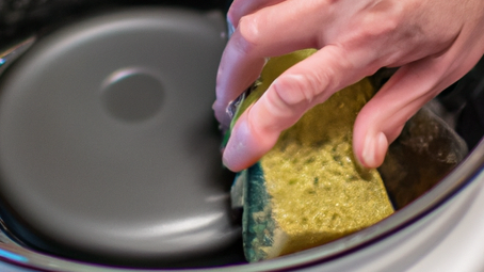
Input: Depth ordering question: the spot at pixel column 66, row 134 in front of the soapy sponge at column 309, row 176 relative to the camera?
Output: No
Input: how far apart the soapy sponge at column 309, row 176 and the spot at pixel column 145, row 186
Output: 11.2 cm
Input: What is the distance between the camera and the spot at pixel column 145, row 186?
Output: 49.2 cm
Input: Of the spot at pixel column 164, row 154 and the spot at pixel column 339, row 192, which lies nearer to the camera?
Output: The spot at pixel column 339, row 192
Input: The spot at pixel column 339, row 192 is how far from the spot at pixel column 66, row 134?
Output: 18.2 cm
